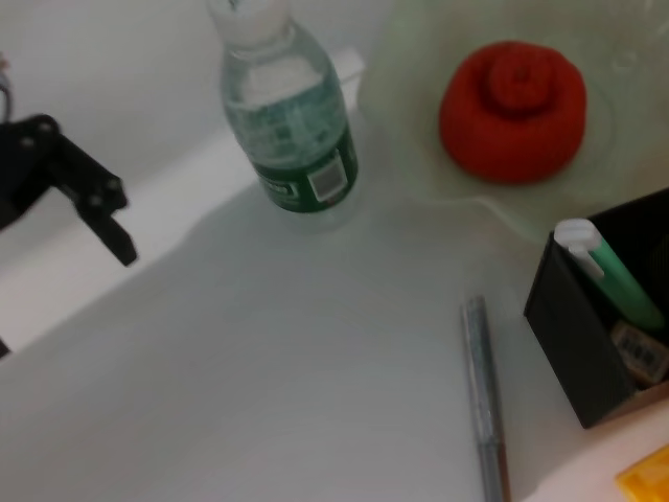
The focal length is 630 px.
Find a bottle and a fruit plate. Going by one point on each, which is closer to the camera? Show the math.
Bottle: at (284, 107), depth ≈ 29.8 cm
Fruit plate: at (614, 41), depth ≈ 40.8 cm
Depths: 29.8 < 40.8
Answer: bottle
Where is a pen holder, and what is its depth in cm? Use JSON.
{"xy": [572, 319], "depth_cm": 27.1}
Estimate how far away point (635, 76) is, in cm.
39.9
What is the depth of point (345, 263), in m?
0.384
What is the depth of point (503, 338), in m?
0.349
